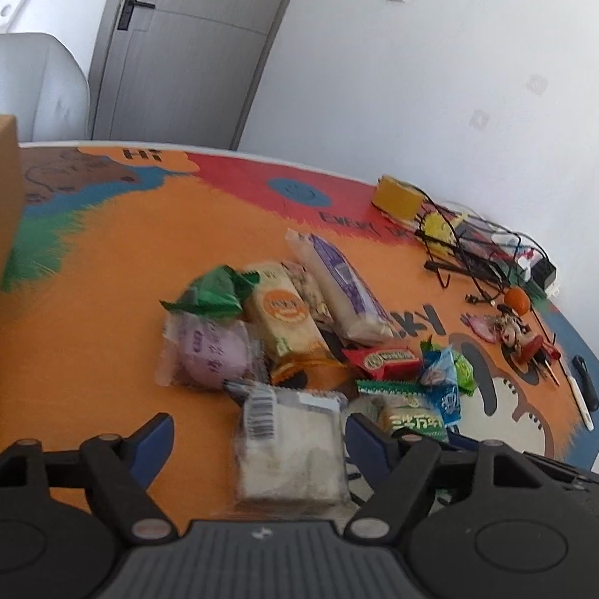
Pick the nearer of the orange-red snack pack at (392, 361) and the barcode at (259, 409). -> the barcode
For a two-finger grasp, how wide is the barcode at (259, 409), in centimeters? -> 1.5 centimetres
